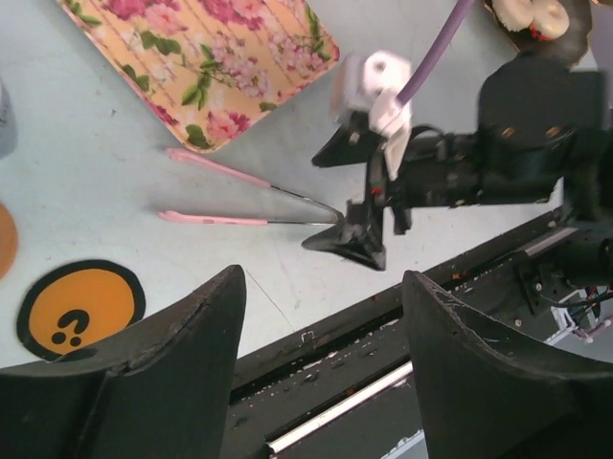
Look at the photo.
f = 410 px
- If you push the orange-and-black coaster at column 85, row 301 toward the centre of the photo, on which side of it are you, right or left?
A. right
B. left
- B. left
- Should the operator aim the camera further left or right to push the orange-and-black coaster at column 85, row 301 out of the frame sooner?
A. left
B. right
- B. right
